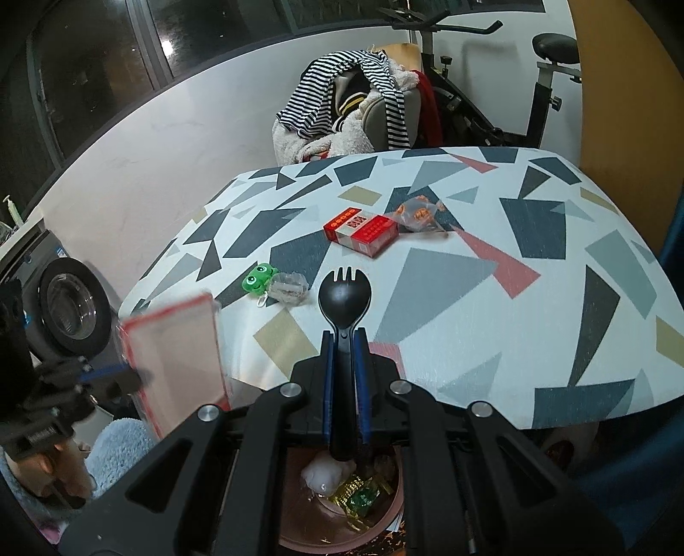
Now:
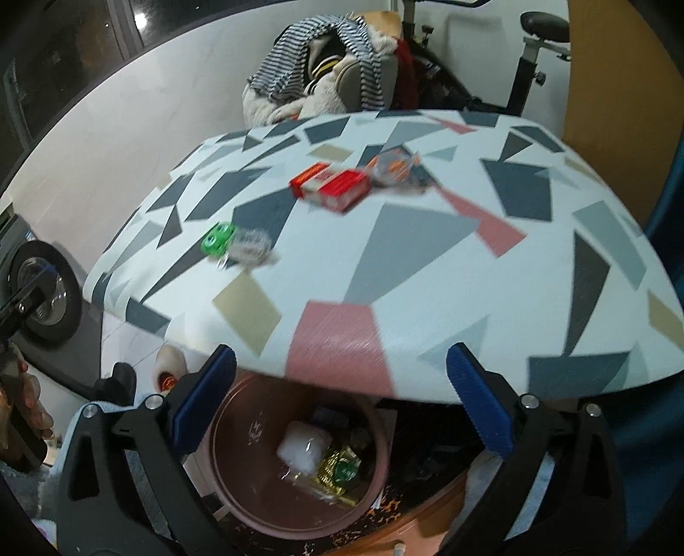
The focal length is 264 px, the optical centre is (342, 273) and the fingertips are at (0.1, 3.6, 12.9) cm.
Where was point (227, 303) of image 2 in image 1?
[268, 339]
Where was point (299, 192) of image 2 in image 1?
[333, 236]
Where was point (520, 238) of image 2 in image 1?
[534, 278]
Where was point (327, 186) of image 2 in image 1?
[359, 232]
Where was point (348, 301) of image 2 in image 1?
[378, 340]
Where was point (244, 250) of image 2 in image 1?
[284, 291]
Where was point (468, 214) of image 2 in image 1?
[487, 257]
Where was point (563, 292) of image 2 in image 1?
[572, 327]
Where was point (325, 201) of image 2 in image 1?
[357, 246]
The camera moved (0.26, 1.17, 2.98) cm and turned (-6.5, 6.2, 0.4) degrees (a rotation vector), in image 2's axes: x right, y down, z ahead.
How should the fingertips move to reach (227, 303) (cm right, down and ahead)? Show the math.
Same point in image 1: (268, 339)
Lens distortion: too large to triangulate
Depth ≈ 23.9 cm
Right of the camera ≈ -11.2 cm
Down from the camera ≈ 2.9 cm
From the fingertips = (right, down, depth) − fingertips = (-11.2, 2.9, 23.9) − (0.1, 3.6, 12.9) = (-11.3, -0.7, 11.0) cm
If I closed now, would that point be between the fingertips? no
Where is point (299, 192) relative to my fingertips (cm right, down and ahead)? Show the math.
Same point in image 1: (333, 236)
Lens distortion: too large to triangulate
Depth ≈ 32.1 cm
Right of the camera ≈ -5.5 cm
Down from the camera ≈ -10.3 cm
From the fingertips = (right, down, depth) − fingertips = (-5.5, -10.3, 32.1) − (0.1, 3.6, 12.9) = (-5.6, -13.9, 19.2) cm
If I closed now, would that point be between the fingertips? no
